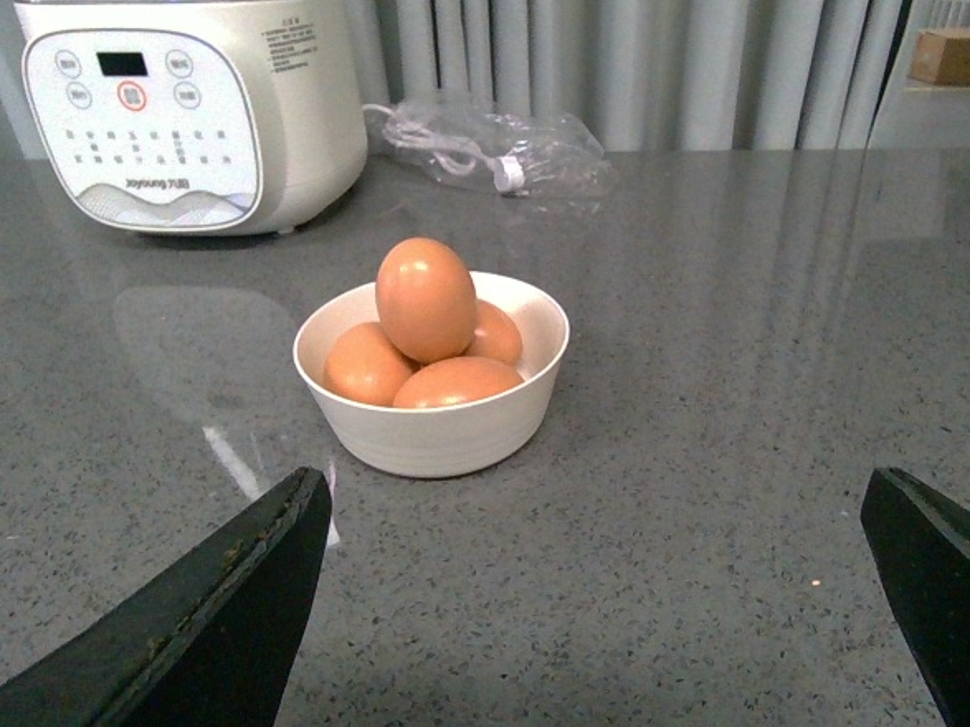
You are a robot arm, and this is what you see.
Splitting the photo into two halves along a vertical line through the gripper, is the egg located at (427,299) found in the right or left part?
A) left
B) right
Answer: A
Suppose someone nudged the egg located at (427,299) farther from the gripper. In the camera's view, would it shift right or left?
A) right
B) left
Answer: B
